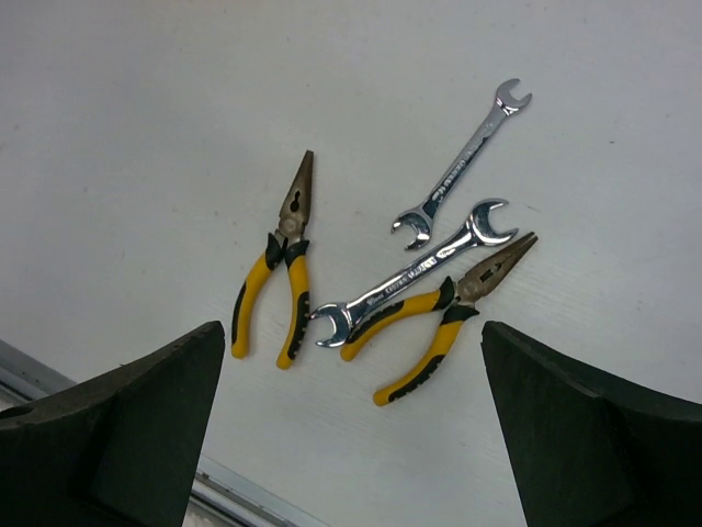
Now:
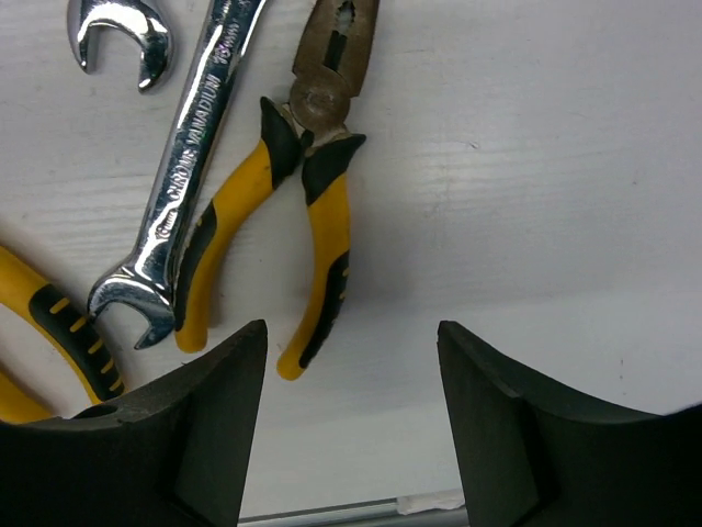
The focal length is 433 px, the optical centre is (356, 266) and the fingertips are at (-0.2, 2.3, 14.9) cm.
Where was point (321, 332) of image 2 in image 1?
[411, 386]
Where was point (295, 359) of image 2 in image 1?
[386, 395]
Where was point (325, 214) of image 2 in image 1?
[445, 332]
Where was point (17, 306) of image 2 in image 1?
[295, 292]
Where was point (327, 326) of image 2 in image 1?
[415, 385]
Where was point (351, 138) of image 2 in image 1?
[473, 310]
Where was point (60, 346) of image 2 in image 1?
[296, 318]
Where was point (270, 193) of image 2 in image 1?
[429, 311]
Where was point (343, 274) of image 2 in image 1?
[436, 364]
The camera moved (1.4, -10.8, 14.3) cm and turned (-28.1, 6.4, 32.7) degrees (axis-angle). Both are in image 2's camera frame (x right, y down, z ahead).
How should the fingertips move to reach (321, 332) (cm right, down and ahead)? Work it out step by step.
In image 1: (411, 386)
Lens distortion: small
Corrected for the turn = (411, 386) rotated by (28.1, -6.4, -32.7) degrees = (359, 145)
Parallax in y = 145 − 332 = -187 px
Pixels from centre = 145 − 266 = -121 px
Depth = (focal length × move down − pixels from centre × move ahead) / parallax = (433 × (-10.8) − (-121) × 14.3) / (-187) = (-4676.4 − (-1730.3)) / (-187) = -2946.1 / (-187) = 15.8 cm
Right of the camera = (x − centre x) × depth / focal length = (321 − 356) × 15.8 / 433 = -1.3 cm
Down from the camera = (y − centre y) × depth / focal length = (332 − 266) × 15.8 / 433 = 2.4 cm
Offset = (right, down, depth) − fingertips = (-1.3, 2.4, 15.8) − (-0.2, 2.3, 14.9) = (-1.1, 0.1, 0.9) cm
Between the fingers? maybe
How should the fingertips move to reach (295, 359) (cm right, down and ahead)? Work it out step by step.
In image 1: (386, 395)
Lens distortion: small
Corrected for the turn = (386, 395) rotated by (28.1, -6.4, -32.7) degrees = (343, 166)
Parallax in y = 166 − 359 = -193 px
Pixels from centre = 166 − 266 = -100 px
Depth = (focal length × move down − pixels from centre × move ahead) / parallax = (433 × (-10.8) − (-100) × 14.3) / (-193) = (-4676.4 − (-1430)) / (-193) = -3246.4 / (-193) = 16.8 cm
Right of the camera = (x − centre x) × depth / focal length = (295 − 356) × 16.8 / 433 = -2.4 cm
Down from the camera = (y − centre y) × depth / focal length = (359 − 266) × 16.8 / 433 = 3.6 cm
Offset = (right, down, depth) − fingertips = (-2.4, 3.6, 16.8) − (-0.2, 2.3, 14.9) = (-2.2, 1.3, 1.9) cm
Between the fingers? no
